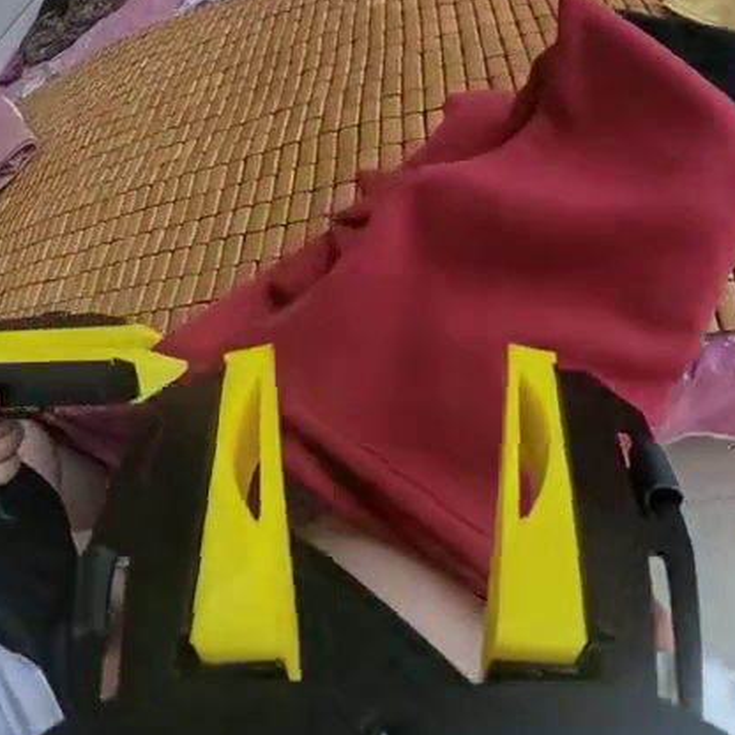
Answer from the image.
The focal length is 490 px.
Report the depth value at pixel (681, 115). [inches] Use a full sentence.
Measured from the camera, pixel (681, 115) is 7.6 in away.
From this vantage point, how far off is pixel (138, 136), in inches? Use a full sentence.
The distance from the camera to pixel (138, 136) is 23.3 in.
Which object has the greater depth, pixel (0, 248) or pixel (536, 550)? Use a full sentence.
Seen from the camera, of pixel (0, 248) and pixel (536, 550) the further one is pixel (0, 248).
